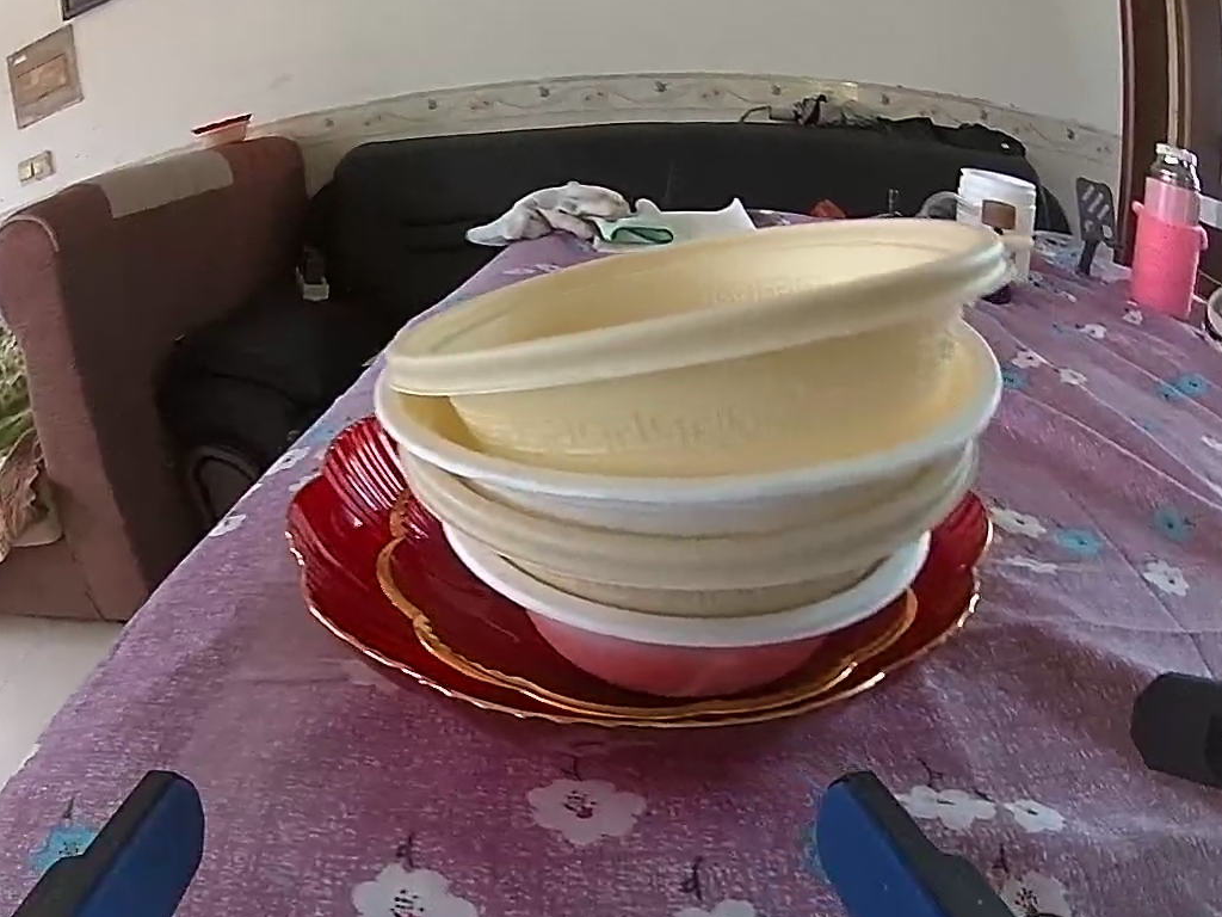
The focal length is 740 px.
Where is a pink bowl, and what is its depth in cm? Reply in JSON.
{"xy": [636, 665], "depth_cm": 16.0}
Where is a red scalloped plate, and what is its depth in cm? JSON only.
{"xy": [384, 579], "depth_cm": 20.4}
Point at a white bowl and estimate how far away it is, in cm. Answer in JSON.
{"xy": [636, 504], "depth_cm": 11.8}
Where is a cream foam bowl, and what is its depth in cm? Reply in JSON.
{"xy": [789, 348], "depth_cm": 9.7}
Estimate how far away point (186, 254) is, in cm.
132.7
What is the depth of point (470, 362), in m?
0.119
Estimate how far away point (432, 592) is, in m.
0.207
